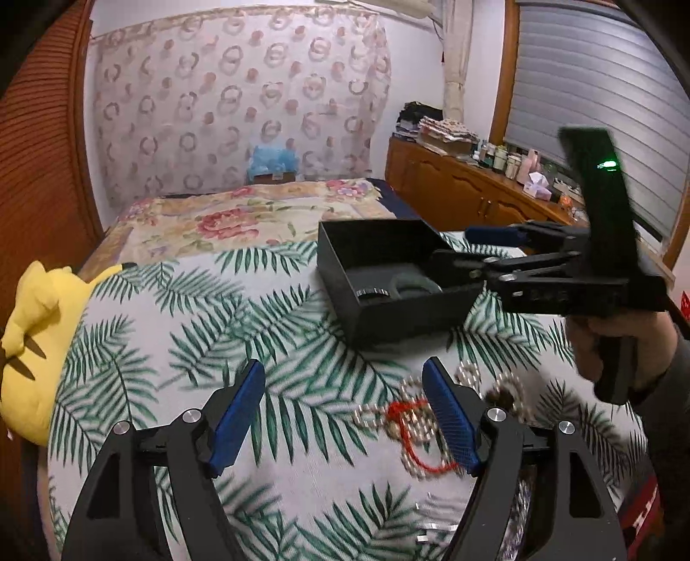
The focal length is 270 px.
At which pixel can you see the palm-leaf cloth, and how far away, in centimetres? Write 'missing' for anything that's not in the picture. (181, 328), 21.6 cm
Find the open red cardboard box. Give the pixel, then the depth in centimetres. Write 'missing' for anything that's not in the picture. missing
